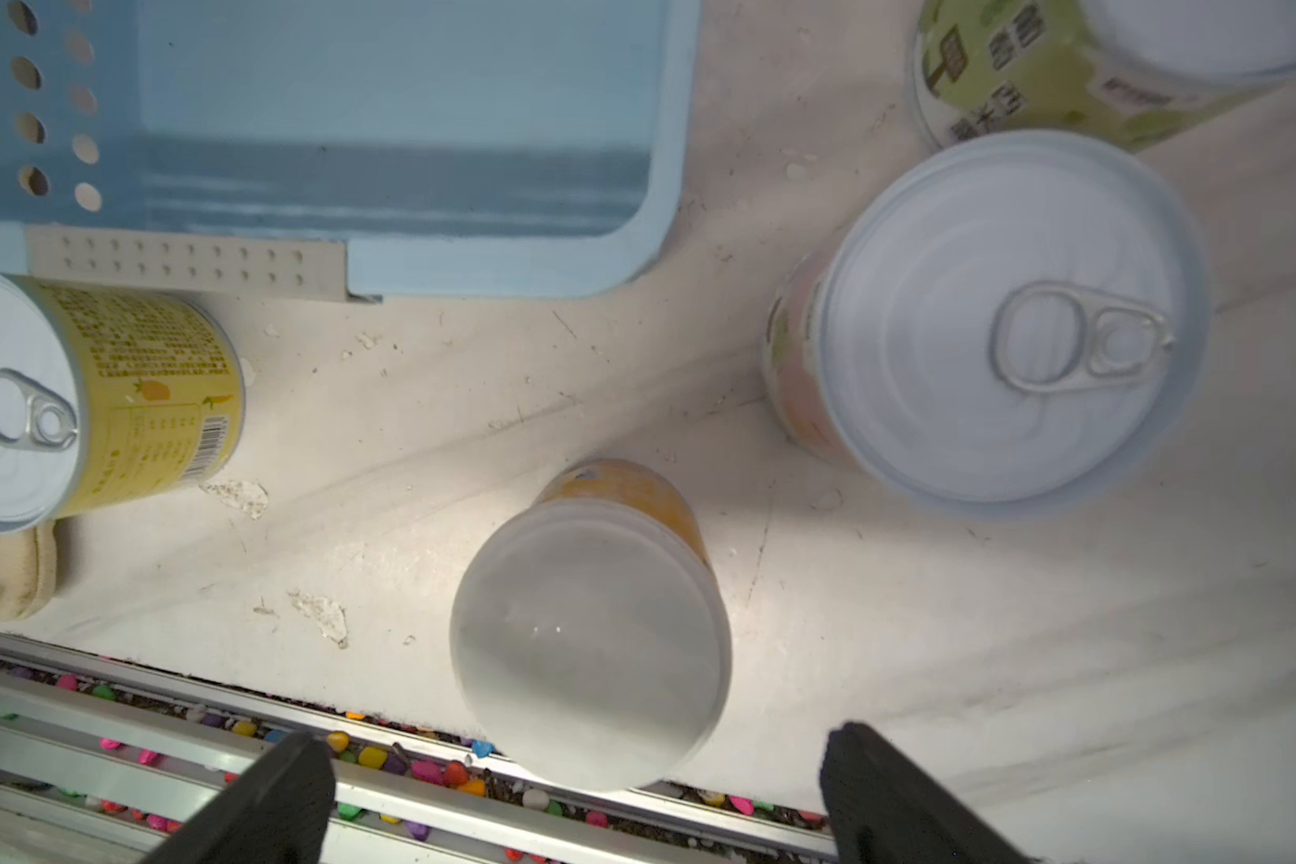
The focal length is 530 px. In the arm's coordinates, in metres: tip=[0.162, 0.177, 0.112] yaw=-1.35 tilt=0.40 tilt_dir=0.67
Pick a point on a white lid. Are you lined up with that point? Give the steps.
White lid: pixel (588, 630)
Going straight down, the gripper lands at: (595, 678)
Offset right in the image ~ -0.002 m
Offset up in the image ~ 0.011 m
Image right, in the arm's axes = (cos(yaw), sin(yaw)) = (cos(-1.35), sin(-1.35)) = (0.219, -0.976)
Image up, in the arm's axes = (-sin(yaw), cos(yaw)) = (0.976, 0.219)
Move = offset right * image right + offset up * image up = -0.002 * (0.219, -0.976) + 0.011 * (0.976, 0.219) = (0.010, 0.004) m
Target = tip + move = (0.162, 0.177) + (0.010, 0.004) = (0.172, 0.181) m
Distance to move = sqrt(0.010**2 + 0.004**2) = 0.011 m
Lined up (within 0.02 m)? 0.011 < 0.02, so yes
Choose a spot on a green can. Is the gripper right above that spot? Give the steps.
Green can: pixel (1112, 65)
Going straight down, the gripper lands at: (595, 678)
Offset right in the image ~ 0.104 m
Offset up in the image ~ 0.123 m
Image right, in the arm's axes = (cos(yaw), sin(yaw)) = (cos(-1.35), sin(-1.35)) = (0.219, -0.976)
Image up, in the arm's axes = (-sin(yaw), cos(yaw)) = (0.976, 0.219)
Move = offset right * image right + offset up * image up = 0.104 * (0.219, -0.976) + 0.123 * (0.976, 0.219) = (0.143, -0.075) m
Target = tip + move = (0.162, 0.177) + (0.143, -0.075) = (0.305, 0.102) m
Distance to move = sqrt(0.143**2 + (-0.075)**2) = 0.161 m
Lined up (within 0.02 m)? 0.161 >= 0.02, so no
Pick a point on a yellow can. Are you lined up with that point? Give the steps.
Yellow can: pixel (57, 400)
Going straight down, the gripper lands at: (595, 678)
Offset right in the image ~ -0.158 m
Offset up in the image ~ 0.058 m
Image right, in the arm's axes = (cos(yaw), sin(yaw)) = (cos(-1.35), sin(-1.35)) = (0.219, -0.976)
Image up, in the arm's axes = (-sin(yaw), cos(yaw)) = (0.976, 0.219)
Move = offset right * image right + offset up * image up = -0.158 * (0.219, -0.976) + 0.058 * (0.976, 0.219) = (0.022, 0.167) m
Target = tip + move = (0.162, 0.177) + (0.022, 0.167) = (0.184, 0.344) m
Distance to move = sqrt(0.022**2 + 0.167**2) = 0.168 m
Lined up (within 0.02 m)? 0.168 >= 0.02, so no
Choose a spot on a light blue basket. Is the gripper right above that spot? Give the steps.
Light blue basket: pixel (446, 141)
Going straight down, the gripper lands at: (595, 678)
Offset right in the image ~ -0.063 m
Offset up in the image ~ 0.141 m
Image right, in the arm's axes = (cos(yaw), sin(yaw)) = (cos(-1.35), sin(-1.35)) = (0.219, -0.976)
Image up, in the arm's axes = (-sin(yaw), cos(yaw)) = (0.976, 0.219)
Move = offset right * image right + offset up * image up = -0.063 * (0.219, -0.976) + 0.141 * (0.976, 0.219) = (0.124, 0.092) m
Target = tip + move = (0.162, 0.177) + (0.124, 0.092) = (0.286, 0.269) m
Distance to move = sqrt(0.124**2 + 0.092**2) = 0.154 m
Lined up (within 0.02 m)? 0.154 >= 0.02, so no
